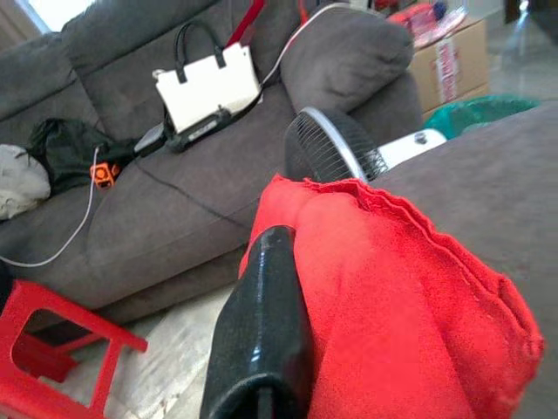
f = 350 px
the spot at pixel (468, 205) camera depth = 29 cm
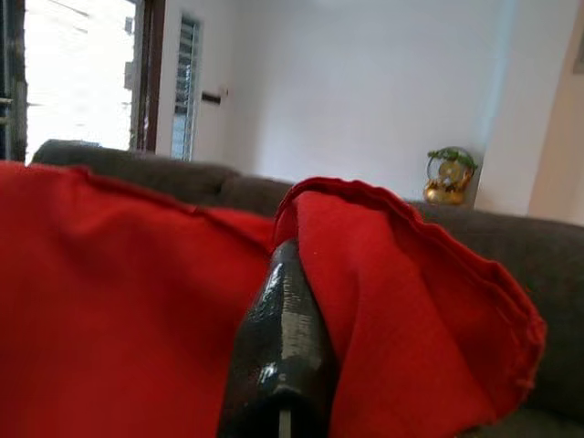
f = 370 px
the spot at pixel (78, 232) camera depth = 11 cm
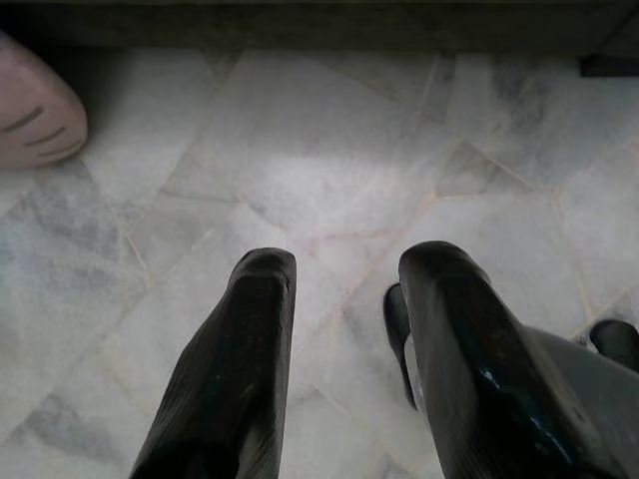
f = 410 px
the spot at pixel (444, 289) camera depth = 7 cm
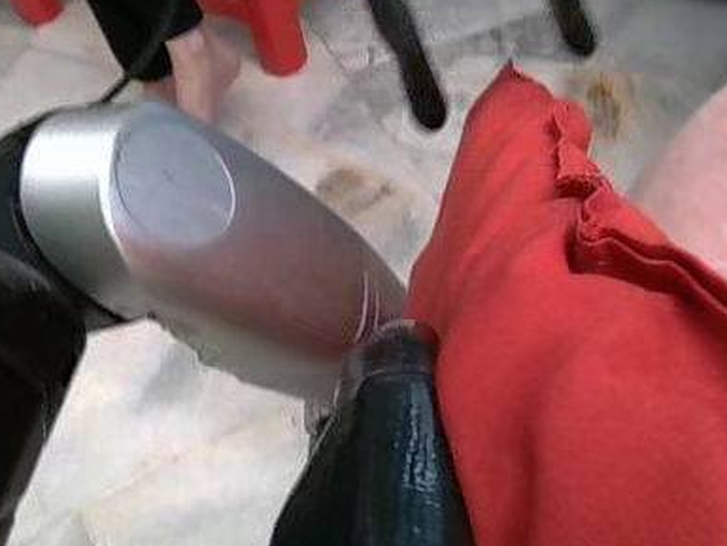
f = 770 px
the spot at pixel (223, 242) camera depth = 31 cm
